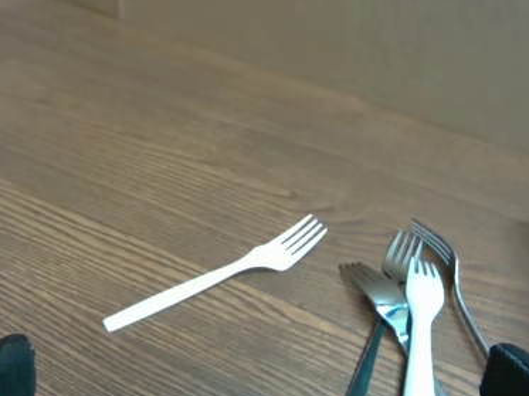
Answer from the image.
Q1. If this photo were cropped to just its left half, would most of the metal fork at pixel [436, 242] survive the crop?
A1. no

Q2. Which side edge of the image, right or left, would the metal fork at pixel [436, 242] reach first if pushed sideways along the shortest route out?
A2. right

